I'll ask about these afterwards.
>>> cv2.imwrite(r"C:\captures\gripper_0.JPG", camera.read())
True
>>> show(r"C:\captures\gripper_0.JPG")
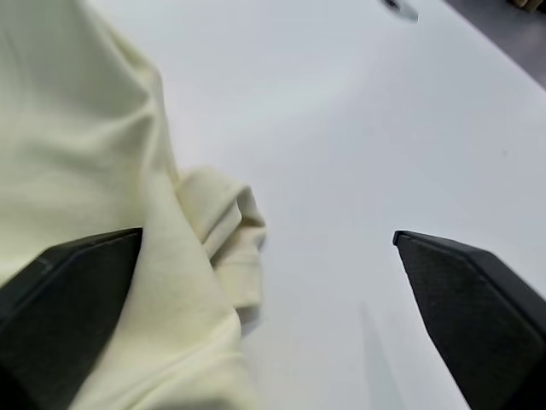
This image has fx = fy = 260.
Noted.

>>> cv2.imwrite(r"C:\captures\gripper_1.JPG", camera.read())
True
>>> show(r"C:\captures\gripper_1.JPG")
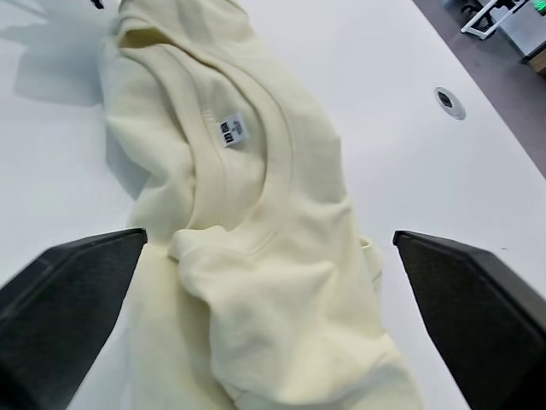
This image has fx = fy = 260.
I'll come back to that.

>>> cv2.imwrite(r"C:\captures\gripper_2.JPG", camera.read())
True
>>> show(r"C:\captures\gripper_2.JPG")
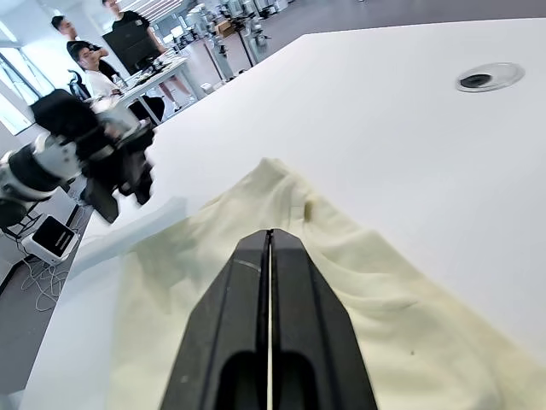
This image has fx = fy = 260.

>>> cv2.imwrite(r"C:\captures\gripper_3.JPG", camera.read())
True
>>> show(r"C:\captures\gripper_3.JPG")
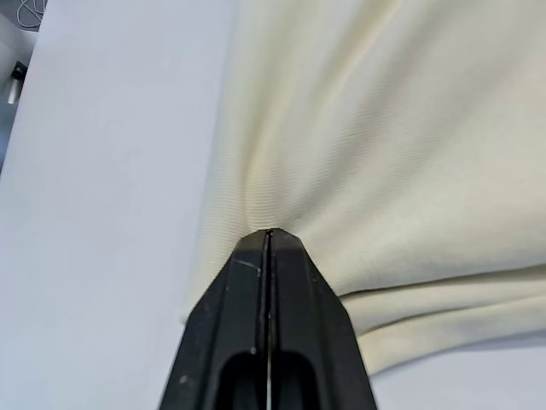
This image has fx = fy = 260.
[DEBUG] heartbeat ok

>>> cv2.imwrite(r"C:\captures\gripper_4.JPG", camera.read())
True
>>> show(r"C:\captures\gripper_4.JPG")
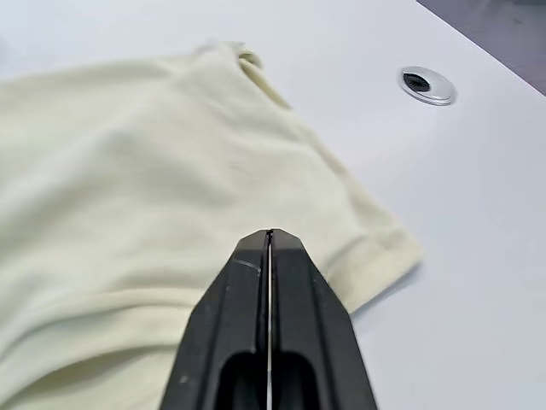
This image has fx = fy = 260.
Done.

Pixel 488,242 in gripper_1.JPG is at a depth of 25.8 cm.
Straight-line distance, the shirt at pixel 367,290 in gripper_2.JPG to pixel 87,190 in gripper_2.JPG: 26.9 cm.
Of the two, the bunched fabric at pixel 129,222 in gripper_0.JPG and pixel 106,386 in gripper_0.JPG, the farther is the bunched fabric at pixel 129,222 in gripper_0.JPG.
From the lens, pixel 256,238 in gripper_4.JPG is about 8.6 cm away.
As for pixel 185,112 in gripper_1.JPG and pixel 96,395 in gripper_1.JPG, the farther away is pixel 185,112 in gripper_1.JPG.
